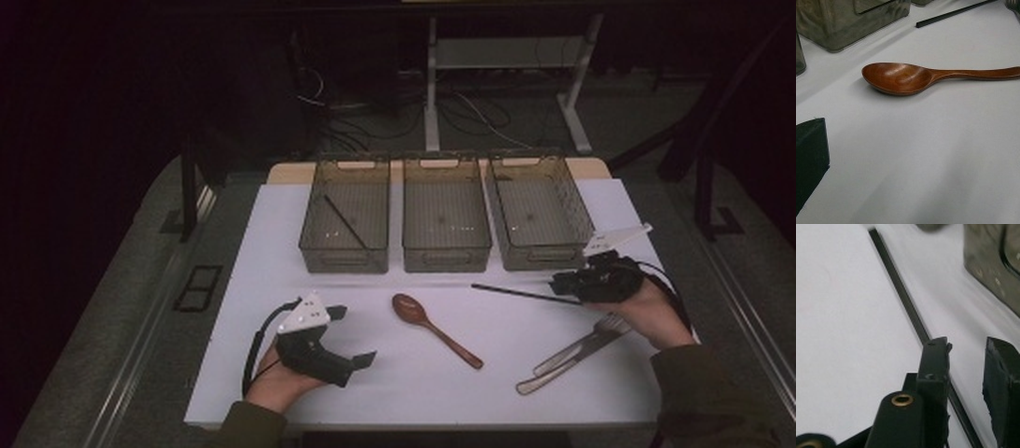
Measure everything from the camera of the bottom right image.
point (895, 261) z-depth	184 mm
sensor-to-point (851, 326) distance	167 mm
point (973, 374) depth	138 mm
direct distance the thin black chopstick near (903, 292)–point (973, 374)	70 mm
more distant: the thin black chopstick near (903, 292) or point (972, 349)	the thin black chopstick near (903, 292)
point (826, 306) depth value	177 mm
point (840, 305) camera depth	176 mm
